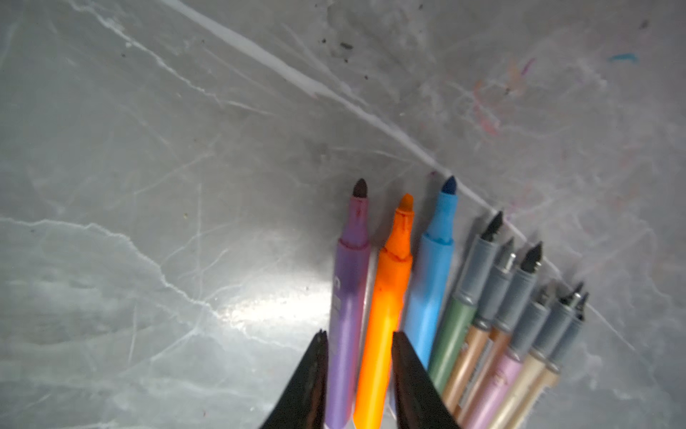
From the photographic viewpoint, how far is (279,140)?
0.324 ft

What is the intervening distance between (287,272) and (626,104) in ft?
0.556

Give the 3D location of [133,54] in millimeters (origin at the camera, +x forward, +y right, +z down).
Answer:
(87, -82, -52)

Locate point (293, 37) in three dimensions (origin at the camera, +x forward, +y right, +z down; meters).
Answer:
(0.090, -0.025, -0.060)

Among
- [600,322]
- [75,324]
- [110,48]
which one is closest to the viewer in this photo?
[110,48]

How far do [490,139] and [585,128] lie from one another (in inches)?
1.77

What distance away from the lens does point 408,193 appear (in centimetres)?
10.9

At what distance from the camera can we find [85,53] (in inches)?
3.38

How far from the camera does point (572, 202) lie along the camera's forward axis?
11.7cm

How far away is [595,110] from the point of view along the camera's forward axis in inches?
4.21

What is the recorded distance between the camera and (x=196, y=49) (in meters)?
0.088

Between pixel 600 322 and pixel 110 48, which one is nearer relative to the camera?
pixel 110 48

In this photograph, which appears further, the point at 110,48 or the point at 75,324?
the point at 75,324

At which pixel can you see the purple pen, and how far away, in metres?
(350, 297), 0.105 metres

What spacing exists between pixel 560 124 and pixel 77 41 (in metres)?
0.191

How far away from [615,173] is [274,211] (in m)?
0.162

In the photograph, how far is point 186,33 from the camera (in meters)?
0.087

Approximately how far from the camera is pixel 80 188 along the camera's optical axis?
0.097 meters
